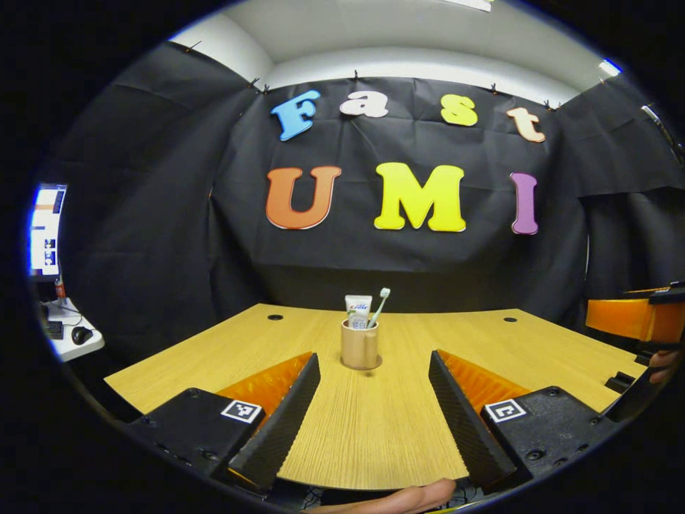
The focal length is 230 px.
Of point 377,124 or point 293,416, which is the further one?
point 377,124

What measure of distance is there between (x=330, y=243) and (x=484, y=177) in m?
0.682

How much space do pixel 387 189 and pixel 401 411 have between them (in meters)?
0.762

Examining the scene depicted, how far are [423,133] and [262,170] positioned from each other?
0.691 m

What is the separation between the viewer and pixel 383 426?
0.752ft

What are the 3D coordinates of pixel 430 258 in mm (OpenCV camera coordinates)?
(302, 3, 743)

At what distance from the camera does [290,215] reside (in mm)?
824

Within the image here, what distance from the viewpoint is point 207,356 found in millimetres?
393

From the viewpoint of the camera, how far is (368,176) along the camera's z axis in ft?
2.632

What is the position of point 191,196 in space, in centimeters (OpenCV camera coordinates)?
(-61.4, -26.9, 73.8)

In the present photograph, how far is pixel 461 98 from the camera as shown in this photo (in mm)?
749

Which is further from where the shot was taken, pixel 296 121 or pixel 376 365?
pixel 296 121

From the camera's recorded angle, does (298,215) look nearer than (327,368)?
No

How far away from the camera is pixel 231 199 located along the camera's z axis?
82.2cm

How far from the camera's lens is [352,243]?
2.606 feet

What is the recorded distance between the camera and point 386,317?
736mm

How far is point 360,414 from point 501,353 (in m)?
0.380
